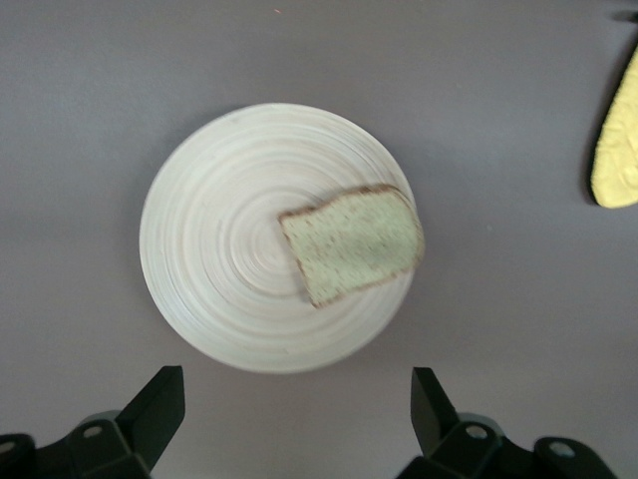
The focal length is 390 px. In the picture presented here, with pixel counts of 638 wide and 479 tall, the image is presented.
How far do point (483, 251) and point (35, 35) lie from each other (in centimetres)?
54.8

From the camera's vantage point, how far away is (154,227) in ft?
1.287

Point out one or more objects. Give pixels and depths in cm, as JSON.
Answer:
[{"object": "plate", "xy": [215, 239], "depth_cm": 43.0}]

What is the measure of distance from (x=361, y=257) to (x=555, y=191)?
0.287m

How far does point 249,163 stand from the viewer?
408mm

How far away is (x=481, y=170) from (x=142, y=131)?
396 millimetres

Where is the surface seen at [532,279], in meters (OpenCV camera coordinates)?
(0.294, 0.050, 0.536)

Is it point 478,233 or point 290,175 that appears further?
point 478,233

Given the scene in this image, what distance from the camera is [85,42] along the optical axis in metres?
0.371

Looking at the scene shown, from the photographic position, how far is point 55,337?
17.32 inches

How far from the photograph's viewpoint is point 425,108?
447 millimetres

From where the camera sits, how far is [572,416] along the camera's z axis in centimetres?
61.7

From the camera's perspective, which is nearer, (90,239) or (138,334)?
(90,239)

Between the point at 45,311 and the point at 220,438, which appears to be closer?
the point at 45,311

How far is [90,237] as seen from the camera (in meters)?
0.420

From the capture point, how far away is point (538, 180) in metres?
0.497

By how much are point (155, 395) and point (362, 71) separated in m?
0.396

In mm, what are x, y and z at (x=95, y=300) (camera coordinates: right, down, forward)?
(-259, 65, 439)
